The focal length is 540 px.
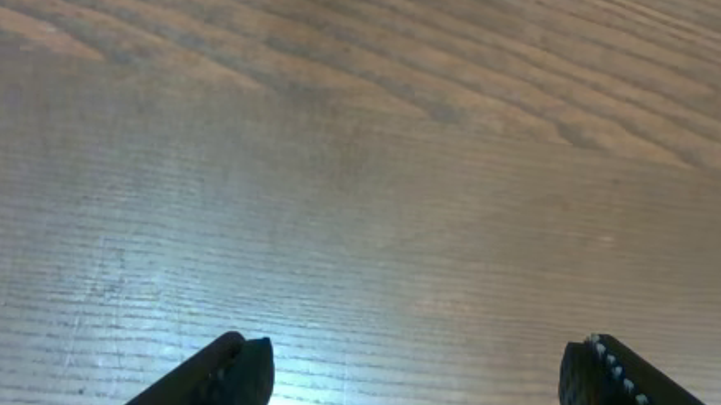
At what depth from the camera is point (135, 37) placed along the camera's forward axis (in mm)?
261

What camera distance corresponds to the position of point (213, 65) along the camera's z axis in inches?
10.56

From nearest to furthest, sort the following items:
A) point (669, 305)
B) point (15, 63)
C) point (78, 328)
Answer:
point (15, 63) < point (78, 328) < point (669, 305)

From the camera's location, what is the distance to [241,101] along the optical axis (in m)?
0.273

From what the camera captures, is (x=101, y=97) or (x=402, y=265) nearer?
(x=101, y=97)

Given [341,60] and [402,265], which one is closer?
[341,60]

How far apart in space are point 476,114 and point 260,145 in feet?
0.390

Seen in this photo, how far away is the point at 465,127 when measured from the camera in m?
0.296

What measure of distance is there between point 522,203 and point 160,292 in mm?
201

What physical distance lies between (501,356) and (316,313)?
0.116 meters

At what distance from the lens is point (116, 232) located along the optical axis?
273 mm

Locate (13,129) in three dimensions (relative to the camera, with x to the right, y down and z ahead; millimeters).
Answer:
(-156, -34, 258)

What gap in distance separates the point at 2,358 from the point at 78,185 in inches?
3.49

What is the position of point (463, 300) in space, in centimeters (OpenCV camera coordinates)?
(6.1, 5.7, 31.1)

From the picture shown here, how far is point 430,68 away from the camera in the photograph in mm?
287

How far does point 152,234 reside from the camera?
27.5 cm

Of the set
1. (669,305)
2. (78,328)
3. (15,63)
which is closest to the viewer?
(15,63)

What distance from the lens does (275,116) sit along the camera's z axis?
0.277 m

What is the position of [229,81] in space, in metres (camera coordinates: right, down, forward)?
(-0.064, -0.060, 0.271)

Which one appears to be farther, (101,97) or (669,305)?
(669,305)

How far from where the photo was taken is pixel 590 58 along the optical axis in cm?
30.3

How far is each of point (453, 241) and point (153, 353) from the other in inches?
6.55

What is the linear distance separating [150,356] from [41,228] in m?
0.081
